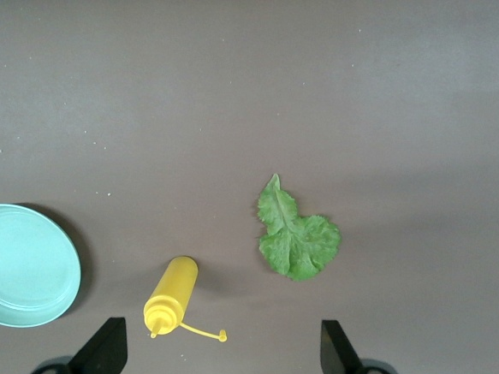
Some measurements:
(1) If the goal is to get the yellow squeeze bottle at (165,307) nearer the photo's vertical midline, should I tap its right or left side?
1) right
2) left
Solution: 2
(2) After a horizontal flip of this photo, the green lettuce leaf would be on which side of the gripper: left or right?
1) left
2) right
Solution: 1
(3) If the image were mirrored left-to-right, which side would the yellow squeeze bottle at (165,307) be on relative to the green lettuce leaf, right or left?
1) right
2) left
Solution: 1
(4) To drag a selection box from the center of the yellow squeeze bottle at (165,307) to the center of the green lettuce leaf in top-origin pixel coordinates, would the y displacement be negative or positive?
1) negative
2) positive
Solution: 1
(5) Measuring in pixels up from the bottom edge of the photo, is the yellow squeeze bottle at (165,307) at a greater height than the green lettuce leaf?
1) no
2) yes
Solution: 1
